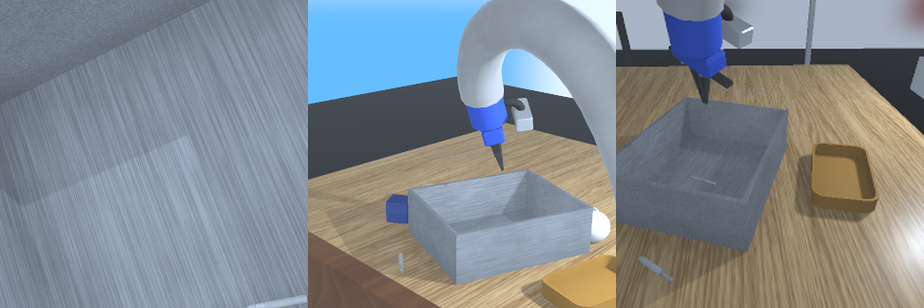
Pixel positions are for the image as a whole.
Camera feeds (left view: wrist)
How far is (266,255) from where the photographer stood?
22.0 centimetres

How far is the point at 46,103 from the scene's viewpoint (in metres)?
0.26

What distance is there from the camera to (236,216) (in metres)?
0.22

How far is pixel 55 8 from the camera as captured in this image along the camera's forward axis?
0.623ft

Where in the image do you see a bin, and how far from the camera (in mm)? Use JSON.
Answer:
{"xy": [194, 147], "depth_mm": 232}

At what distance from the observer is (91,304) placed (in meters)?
0.24

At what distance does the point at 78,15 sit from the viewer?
20.2cm

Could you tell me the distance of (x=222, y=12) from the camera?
23.2cm

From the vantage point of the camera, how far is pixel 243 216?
22.3cm

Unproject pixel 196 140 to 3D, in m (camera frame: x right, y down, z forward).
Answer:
(0.020, -0.006, 0.232)
